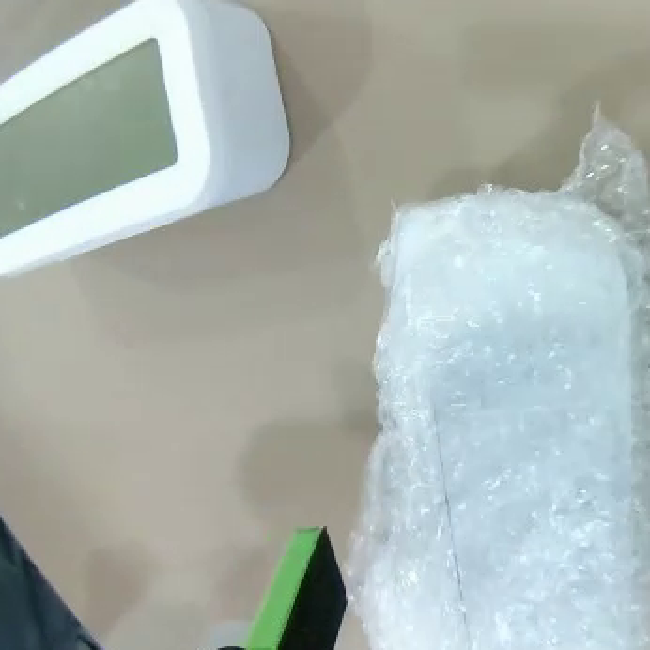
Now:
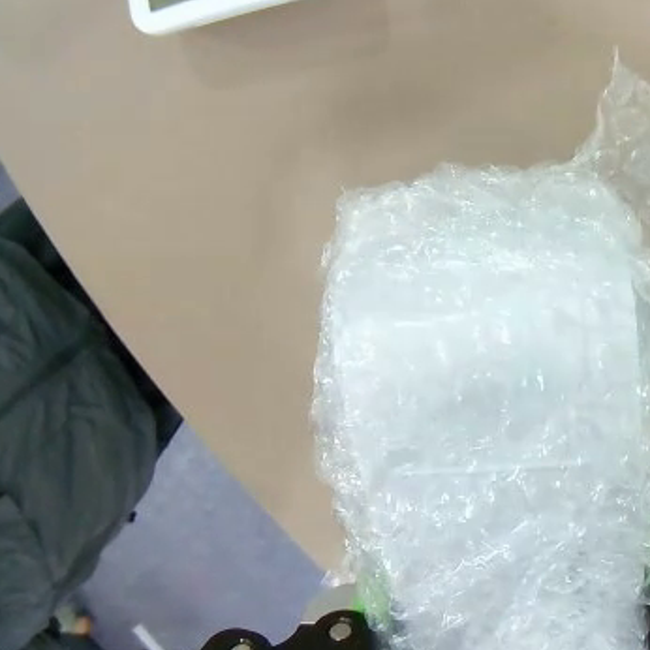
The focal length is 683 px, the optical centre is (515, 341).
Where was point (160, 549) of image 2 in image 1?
out of view
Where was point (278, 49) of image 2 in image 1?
[206, 286]
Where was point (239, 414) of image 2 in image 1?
out of view
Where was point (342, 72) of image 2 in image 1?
[306, 329]
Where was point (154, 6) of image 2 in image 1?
out of view
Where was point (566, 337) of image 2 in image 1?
moved
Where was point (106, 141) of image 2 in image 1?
[23, 395]
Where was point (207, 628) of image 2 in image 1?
out of view
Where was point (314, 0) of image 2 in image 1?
[248, 203]
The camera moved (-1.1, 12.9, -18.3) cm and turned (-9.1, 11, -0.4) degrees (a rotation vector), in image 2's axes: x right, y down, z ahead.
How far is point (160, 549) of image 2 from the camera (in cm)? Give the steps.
Same point in image 1: out of view, so can't triangulate
Estimated depth ≈ 194.5 cm
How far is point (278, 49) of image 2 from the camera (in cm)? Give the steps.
Same point in image 1: (206, 286)
Lens distortion: too large to triangulate
Estimated depth ≈ 39.6 cm
